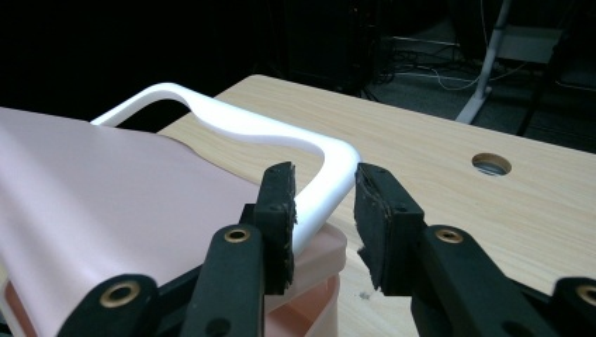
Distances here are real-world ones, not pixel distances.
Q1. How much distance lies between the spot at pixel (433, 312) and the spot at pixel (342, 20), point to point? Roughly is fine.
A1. 1689 mm

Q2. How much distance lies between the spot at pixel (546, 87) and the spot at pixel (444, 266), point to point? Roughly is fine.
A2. 1309 mm

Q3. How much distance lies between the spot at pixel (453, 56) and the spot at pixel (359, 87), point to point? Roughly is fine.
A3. 729 mm

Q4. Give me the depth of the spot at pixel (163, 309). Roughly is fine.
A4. 63 mm

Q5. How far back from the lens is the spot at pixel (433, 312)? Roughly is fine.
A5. 70 mm

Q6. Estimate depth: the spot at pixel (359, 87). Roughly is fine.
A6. 1873 mm

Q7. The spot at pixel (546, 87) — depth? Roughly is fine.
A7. 1037 mm

